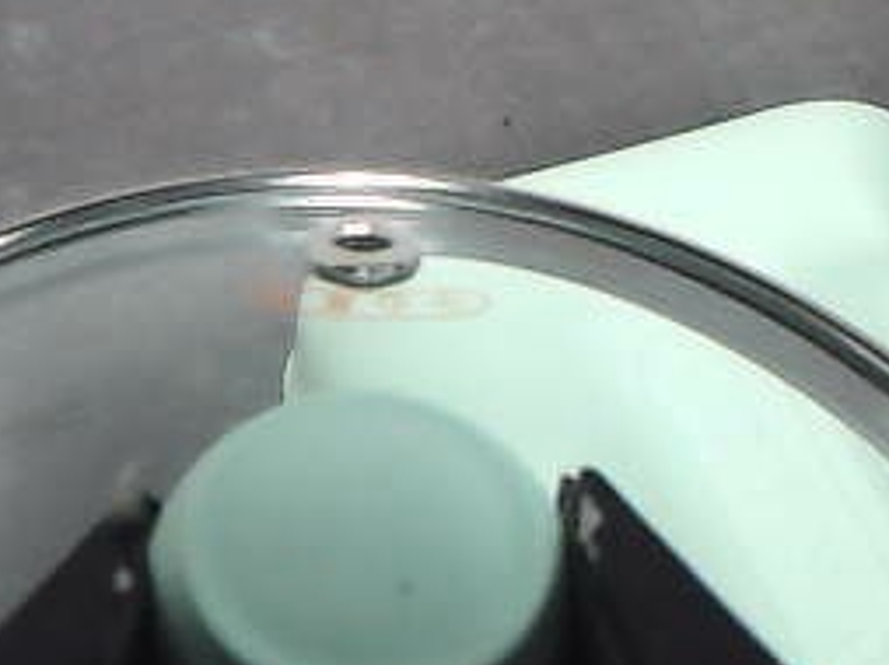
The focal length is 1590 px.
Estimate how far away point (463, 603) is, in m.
0.102
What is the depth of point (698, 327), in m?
0.181
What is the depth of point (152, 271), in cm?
18.4
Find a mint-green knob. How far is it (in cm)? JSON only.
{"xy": [355, 558], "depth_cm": 10.5}
